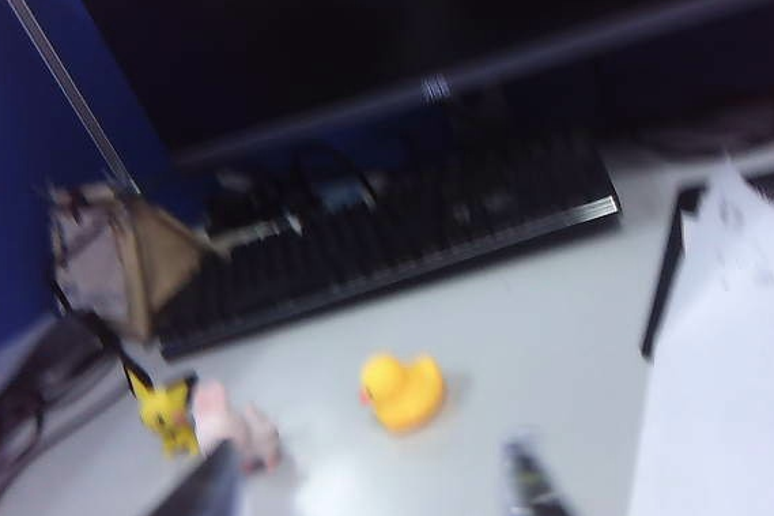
Operator: how far till the fingertips are even with the yellow duck near 403,395
Robot: 20.0 centimeters
